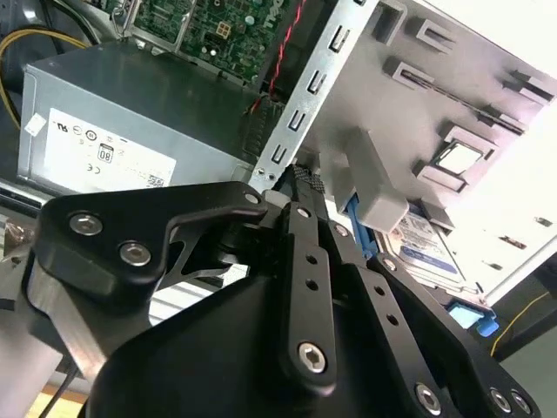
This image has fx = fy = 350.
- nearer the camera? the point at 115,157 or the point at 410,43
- The point at 115,157
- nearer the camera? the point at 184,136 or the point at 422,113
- The point at 184,136
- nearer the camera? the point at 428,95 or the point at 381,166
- The point at 381,166
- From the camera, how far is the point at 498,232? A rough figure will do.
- 43 cm
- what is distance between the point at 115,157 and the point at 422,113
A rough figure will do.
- 28 cm
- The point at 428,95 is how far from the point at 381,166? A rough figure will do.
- 11 cm
